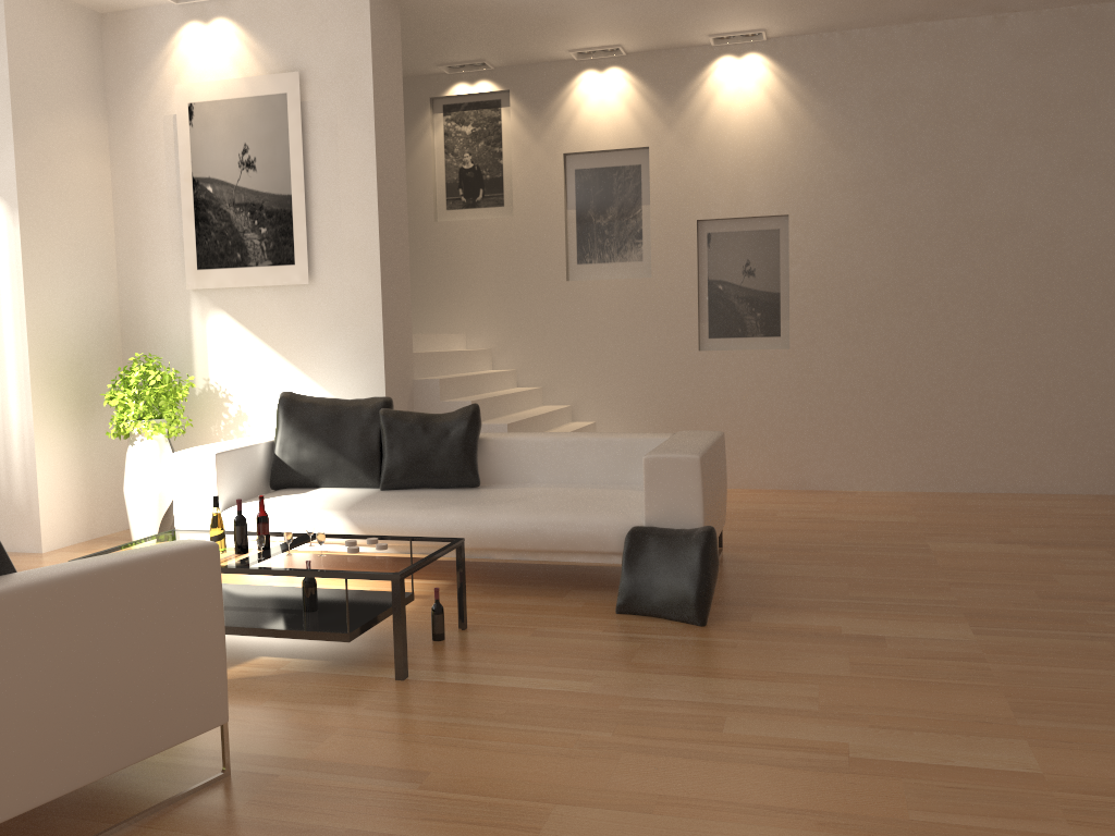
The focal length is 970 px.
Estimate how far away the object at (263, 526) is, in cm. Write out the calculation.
Opposite edges: (261, 495), (264, 551)
Physical size ≈ 24.9 cm
Apparent size = √((264 - 261)² + (551 - 495)²) = 56 px
Depth = focal length × physical size / apparent size = 970 × 24.9 / 56 = 431.3 cm
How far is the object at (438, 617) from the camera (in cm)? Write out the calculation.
Opposite edges: (437, 587), (438, 641)
Physical size ≈ 24.0 cm
Apparent size = √((438 - 437)² + (641 - 587)²) = 54 px
Depth = focal length × physical size / apparent size = 970 × 24.0 / 54 = 431.1 cm
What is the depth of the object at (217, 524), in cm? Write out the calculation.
Opposite edges: (215, 495), (220, 552)
Physical size ≈ 25.4 cm
Apparent size = √((220 - 215)² + (552 - 495)²) = 57 px
Depth = focal length × physical size / apparent size = 970 × 25.4 / 57 = 432.2 cm
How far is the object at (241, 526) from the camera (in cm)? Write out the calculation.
Opposite edges: (239, 498), (241, 554)
Physical size ≈ 24.6 cm
Apparent size = √((241 - 239)² + (554 - 498)²) = 56 px
Depth = focal length × physical size / apparent size = 970 × 24.6 / 56 = 426.1 cm
